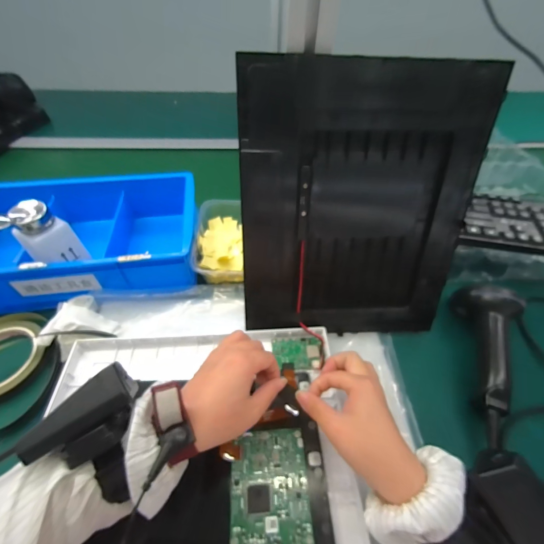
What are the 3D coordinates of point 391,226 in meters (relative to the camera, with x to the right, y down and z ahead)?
(0.131, -0.050, 0.318)

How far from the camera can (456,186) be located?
0.303m

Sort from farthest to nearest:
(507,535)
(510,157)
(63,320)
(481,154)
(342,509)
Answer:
1. (510,157)
2. (63,320)
3. (481,154)
4. (342,509)
5. (507,535)

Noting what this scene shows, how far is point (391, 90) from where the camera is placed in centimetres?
25.7

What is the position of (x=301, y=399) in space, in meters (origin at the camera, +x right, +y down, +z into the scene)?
(0.028, 0.120, 0.272)

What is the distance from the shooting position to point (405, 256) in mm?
334

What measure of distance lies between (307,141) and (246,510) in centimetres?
33.4

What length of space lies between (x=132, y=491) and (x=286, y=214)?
0.253 metres

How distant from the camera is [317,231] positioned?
0.311 meters

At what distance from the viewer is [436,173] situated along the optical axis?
0.294m

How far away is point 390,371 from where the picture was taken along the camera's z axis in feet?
1.160

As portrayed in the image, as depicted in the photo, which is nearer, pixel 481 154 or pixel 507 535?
pixel 507 535

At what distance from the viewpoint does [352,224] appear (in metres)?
0.314

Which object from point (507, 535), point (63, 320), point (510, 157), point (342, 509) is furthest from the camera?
point (510, 157)

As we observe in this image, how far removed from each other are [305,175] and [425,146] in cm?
12.1

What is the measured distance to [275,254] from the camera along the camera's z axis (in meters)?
0.314

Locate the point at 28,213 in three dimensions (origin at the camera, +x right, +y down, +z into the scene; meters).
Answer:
(-0.285, -0.068, 0.339)

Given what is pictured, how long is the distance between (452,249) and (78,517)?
407 millimetres

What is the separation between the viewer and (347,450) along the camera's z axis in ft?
0.738

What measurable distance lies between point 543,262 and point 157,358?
599mm

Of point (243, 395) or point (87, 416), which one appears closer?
point (87, 416)

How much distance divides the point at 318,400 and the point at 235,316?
0.577ft

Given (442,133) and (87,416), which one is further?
(442,133)
